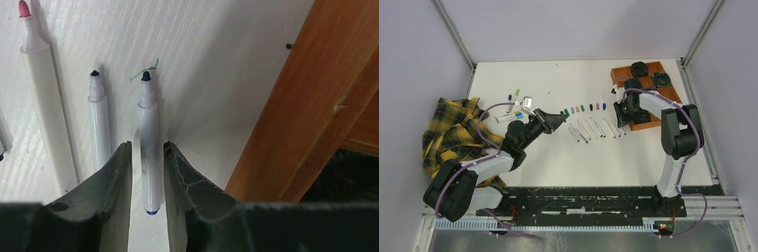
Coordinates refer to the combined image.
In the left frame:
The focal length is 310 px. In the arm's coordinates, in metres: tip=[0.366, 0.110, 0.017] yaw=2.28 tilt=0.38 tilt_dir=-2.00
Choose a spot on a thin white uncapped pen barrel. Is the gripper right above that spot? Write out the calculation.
Thin white uncapped pen barrel: pixel (149, 126)
Spot straight below the gripper: (148, 145)
Error right in the image: about 0.001 m
Error up in the image: about 0.011 m
Image right, in the arm's axes = (cos(yaw), sin(yaw)) = (cos(2.28), sin(2.28)) = (-0.651, 0.759)
Image up, in the arm's axes = (-sin(yaw), cos(yaw)) = (-0.759, -0.651)
Move = error right * image right + error up * image up = 0.001 * (-0.651, 0.759) + 0.011 * (-0.759, -0.651) = (-0.009, -0.006) m
Goal = tip + move = (0.366, 0.110) + (-0.009, -0.006) = (0.357, 0.104) m
Distance to move = sqrt((-0.009)^2 + (-0.006)^2) = 0.011 m
Lined up (within 0.02 m)? 0.011 < 0.02, so yes
